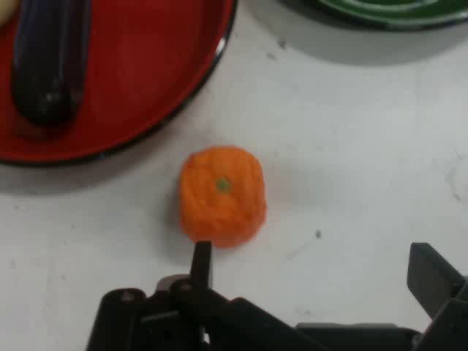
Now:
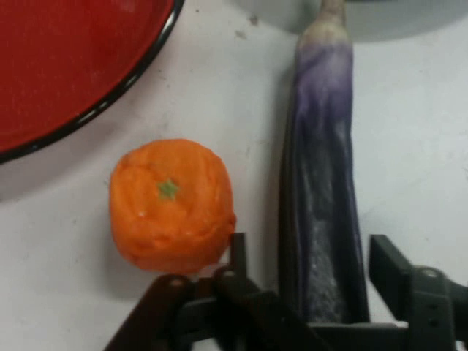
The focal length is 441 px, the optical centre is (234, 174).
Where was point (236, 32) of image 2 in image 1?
[268, 54]
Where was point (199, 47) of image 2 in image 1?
[238, 66]
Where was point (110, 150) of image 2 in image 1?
[167, 148]
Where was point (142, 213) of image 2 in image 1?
[204, 202]
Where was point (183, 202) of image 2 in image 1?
[235, 195]
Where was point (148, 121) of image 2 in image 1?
[197, 126]
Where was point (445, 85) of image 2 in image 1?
[434, 104]
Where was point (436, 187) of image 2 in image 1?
[421, 186]
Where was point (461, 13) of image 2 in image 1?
[451, 45]
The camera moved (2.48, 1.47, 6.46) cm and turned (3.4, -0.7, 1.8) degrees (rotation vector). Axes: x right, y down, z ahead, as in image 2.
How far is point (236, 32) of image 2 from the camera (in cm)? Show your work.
Match in image 1: (268, 54)
Lens distortion: small
With the camera's turn undone = (268, 54) rotated by (-3.4, 0.7, -1.8) degrees = (270, 81)
Disparity in y = 81 − 32 = 49 px
Pixels from centre = 81 − 174 = -93 px
Depth = (focal length × move down − pixels from centre × move ahead) / disparity = (441 × 1.47 − (-93) × 6.46) / 49 = (648.27 − (-600.78)) / 49 = 1249.05 / 49 = 25.5 cm
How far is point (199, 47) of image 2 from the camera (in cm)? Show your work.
Match in image 1: (238, 66)
Lens distortion: small
With the camera's turn undone = (238, 66) rotated by (-3.4, 0.7, -1.8) degrees = (240, 93)
Disparity in y = 93 − 47 = 46 px
Pixels from centre = 93 − 174 = -81 px
Depth = (focal length × move down − pixels from centre × move ahead) / disparity = (441 × 1.47 − (-81) × 6.46) / 46 = (648.27 − (-523.26)) / 46 = 1171.53 / 46 = 25.5 cm
